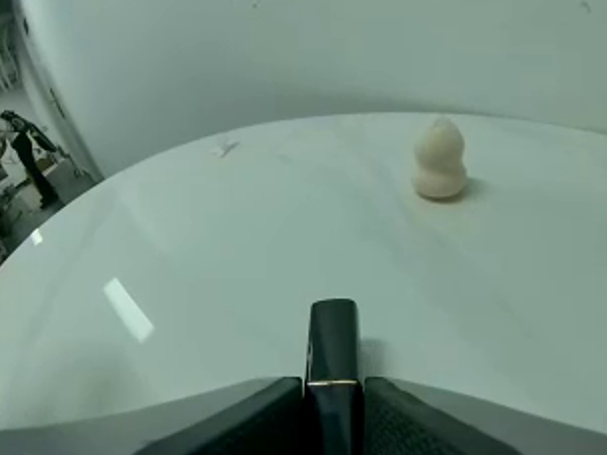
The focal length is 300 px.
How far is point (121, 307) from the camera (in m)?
0.194
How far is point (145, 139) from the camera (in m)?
1.013
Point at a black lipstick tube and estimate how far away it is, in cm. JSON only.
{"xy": [331, 423], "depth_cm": 10.2}
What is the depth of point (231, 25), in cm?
45.7
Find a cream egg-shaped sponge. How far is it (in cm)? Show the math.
Location: (439, 157)
Endpoints: (434, 121), (442, 201)
Apparent span = √((442 − 434)² + (201 − 121)²) = 80 px
True span ≈ 5.6 cm
Depth = focal length × true span / apparent span = 300 × 5.6 / 80 = 21.0 cm
